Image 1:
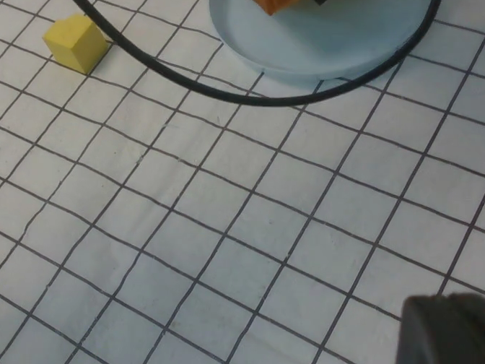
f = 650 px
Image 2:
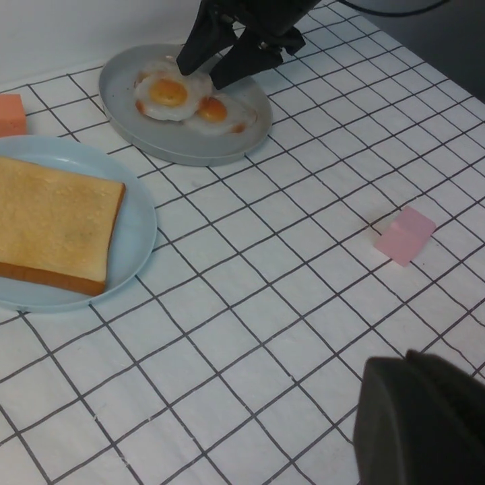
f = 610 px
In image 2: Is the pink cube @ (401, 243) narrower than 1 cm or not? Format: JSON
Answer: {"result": false}
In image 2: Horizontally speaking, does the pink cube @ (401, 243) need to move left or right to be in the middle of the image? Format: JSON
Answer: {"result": "left"}
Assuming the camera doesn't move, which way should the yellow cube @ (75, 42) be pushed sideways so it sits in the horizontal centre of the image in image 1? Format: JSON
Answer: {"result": "right"}
